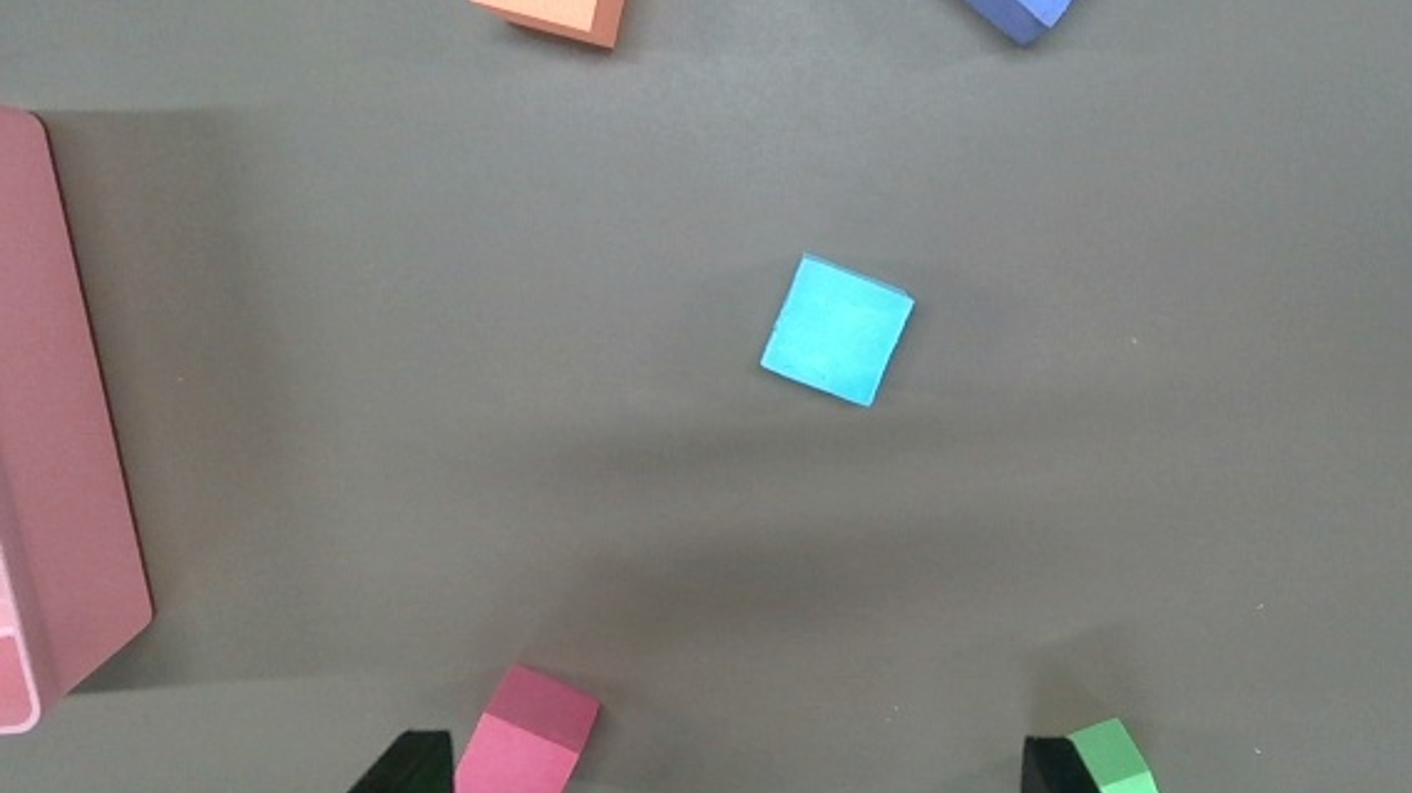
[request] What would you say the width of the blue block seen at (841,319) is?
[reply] about 6.1 centimeters
